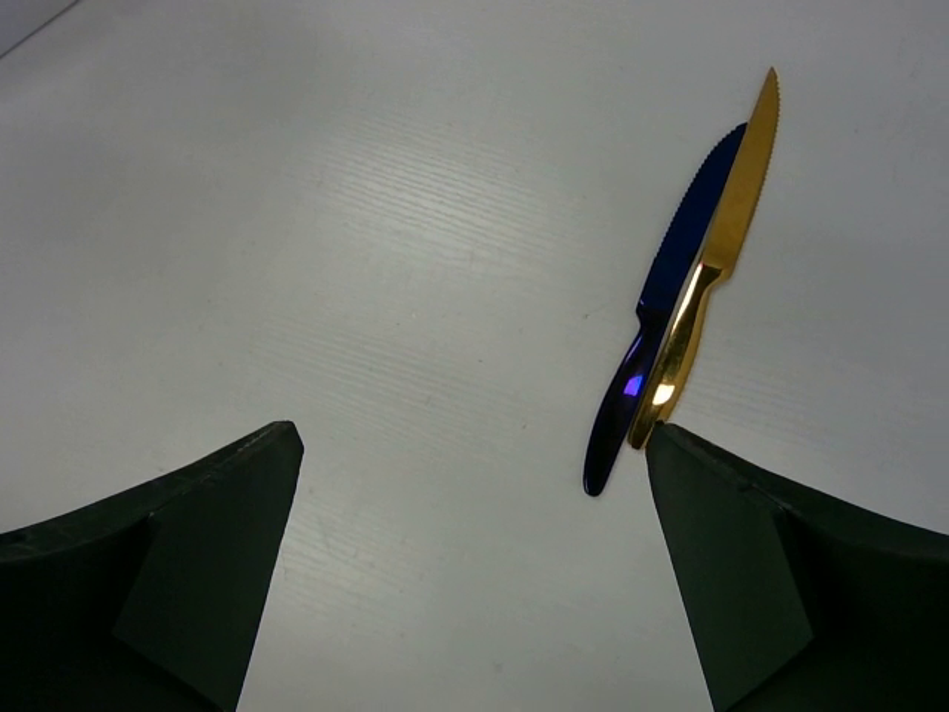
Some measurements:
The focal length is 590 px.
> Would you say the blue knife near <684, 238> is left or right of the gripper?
right
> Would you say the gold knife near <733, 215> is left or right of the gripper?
right
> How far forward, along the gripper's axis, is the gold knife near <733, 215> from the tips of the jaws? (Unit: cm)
approx. 17.5 cm
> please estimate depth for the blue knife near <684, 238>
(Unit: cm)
approx. 30.9 cm
